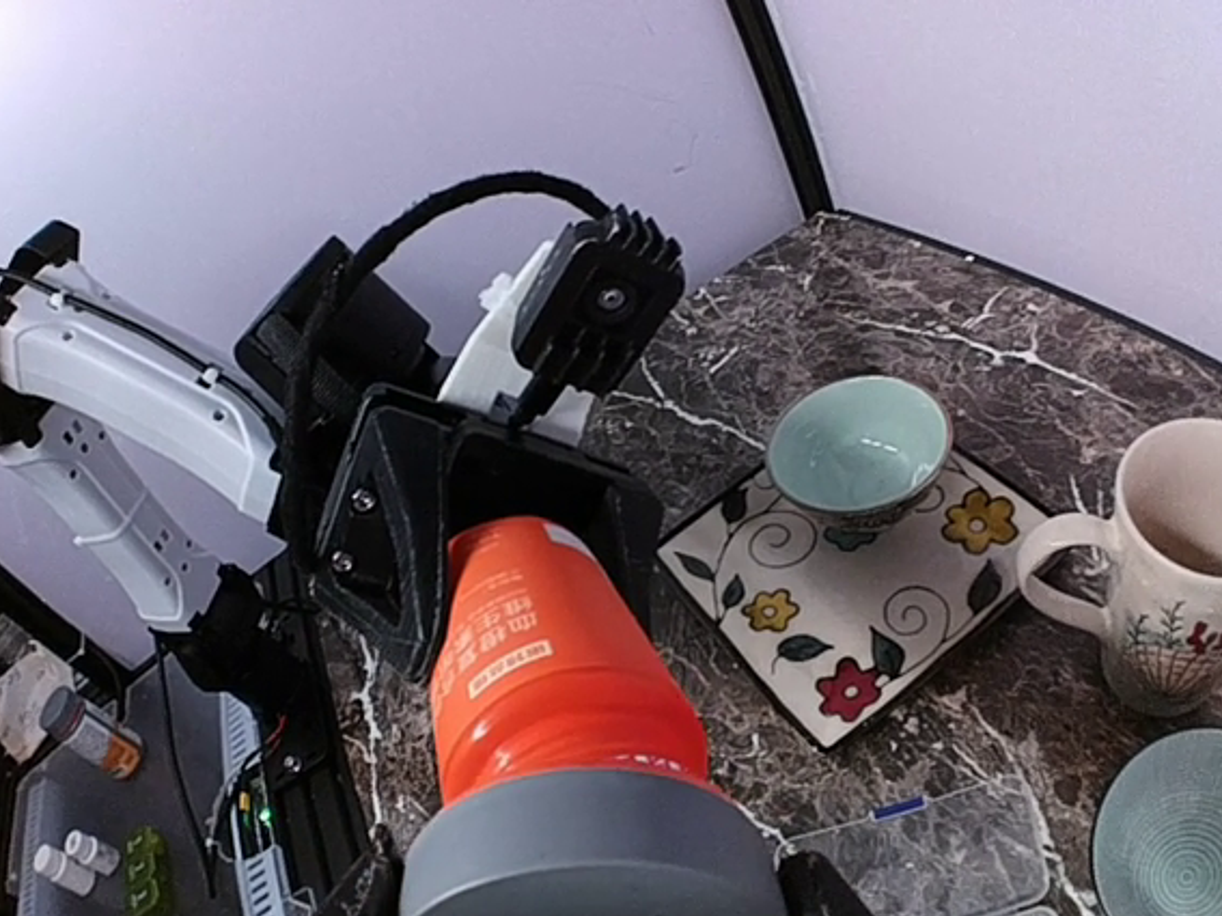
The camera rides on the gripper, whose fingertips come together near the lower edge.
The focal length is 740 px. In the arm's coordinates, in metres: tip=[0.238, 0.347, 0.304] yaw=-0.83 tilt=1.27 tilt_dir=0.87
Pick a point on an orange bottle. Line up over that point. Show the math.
Orange bottle: at (552, 679)
Spot straight below the gripper: (590, 894)
Offset right in the picture ≈ -0.010 m
Offset up in the picture ≈ 0.041 m
Picture right, in the arm's axes = (cos(yaw), sin(yaw)) = (cos(-0.83), sin(-0.83)) = (0.675, -0.738)
Picture up, in the arm's axes = (-sin(yaw), cos(yaw)) = (0.738, 0.675)
Move = offset right × picture right + offset up × picture up = -0.010 × (0.675, -0.738) + 0.041 × (0.738, 0.675) = (0.024, 0.035) m
Goal = tip + move = (0.238, 0.347) + (0.024, 0.035) = (0.262, 0.382) m
Distance to move = √(0.024² + 0.035²) = 0.042 m
Lined up before the move (within 0.02 m)? 0.042 ≥ 0.02, so no
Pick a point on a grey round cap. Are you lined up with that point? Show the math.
Grey round cap: at (587, 899)
Spot straight below the gripper: (590, 894)
Offset right in the picture ≈ 0.009 m
Offset up in the picture ≈ -0.008 m
Picture right, in the arm's axes = (cos(yaw), sin(yaw)) = (cos(-0.83), sin(-0.83)) = (0.675, -0.738)
Picture up, in the arm's axes = (-sin(yaw), cos(yaw)) = (0.738, 0.675)
Move = offset right × picture right + offset up × picture up = 0.009 × (0.675, -0.738) + (-0.008) × (0.738, 0.675) = (0.000, -0.012) m
Goal = tip + move = (0.238, 0.347) + (0.000, -0.012) = (0.238, 0.335) m
Distance to move = √(0.000² + (-0.012)²) = 0.012 m
Lined up (within 0.02 m)? 0.012 < 0.02, so yes
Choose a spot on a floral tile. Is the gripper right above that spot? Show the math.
Floral tile: at (839, 619)
Spot straight below the gripper: (590, 894)
Offset right in the picture ≈ 0.043 m
Offset up in the picture ≈ 0.233 m
Picture right, in the arm's axes = (cos(yaw), sin(yaw)) = (cos(-0.83), sin(-0.83)) = (0.675, -0.738)
Picture up, in the arm's axes = (-sin(yaw), cos(yaw)) = (0.738, 0.675)
Move = offset right × picture right + offset up × picture up = 0.043 × (0.675, -0.738) + 0.233 × (0.738, 0.675) = (0.201, 0.126) m
Goal = tip + move = (0.238, 0.347) + (0.201, 0.126) = (0.439, 0.473) m
Distance to move = √(0.201² + 0.126²) = 0.237 m
Lined up (within 0.02 m)? 0.237 ≥ 0.02, so no
